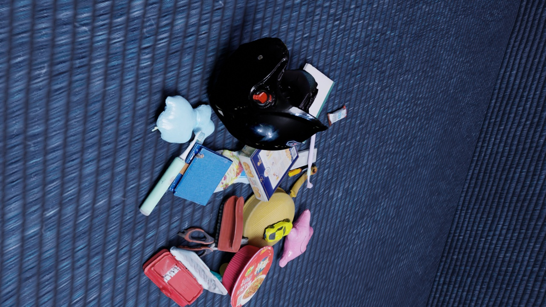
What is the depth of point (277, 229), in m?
1.141
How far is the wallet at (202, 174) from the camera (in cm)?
92.0
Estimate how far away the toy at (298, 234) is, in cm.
129.0
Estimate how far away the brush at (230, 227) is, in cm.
102.0
